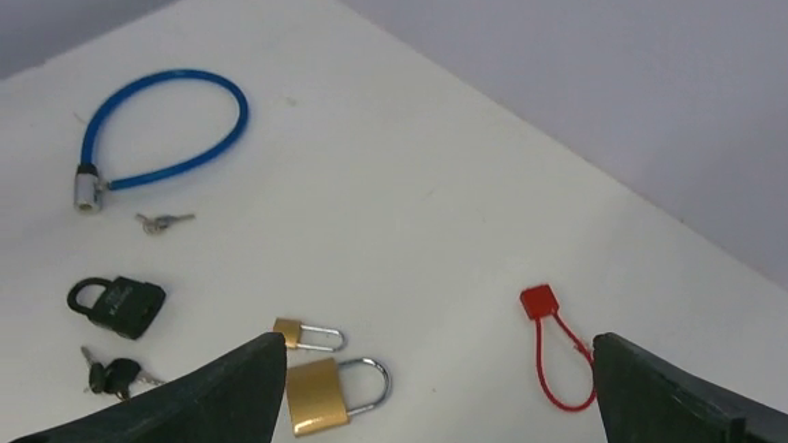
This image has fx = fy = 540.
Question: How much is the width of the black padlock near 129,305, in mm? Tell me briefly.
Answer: From the image, the width of the black padlock near 129,305 is estimated at 50 mm.

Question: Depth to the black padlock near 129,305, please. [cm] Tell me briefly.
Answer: The camera is separated from the black padlock near 129,305 by 51.2 cm.

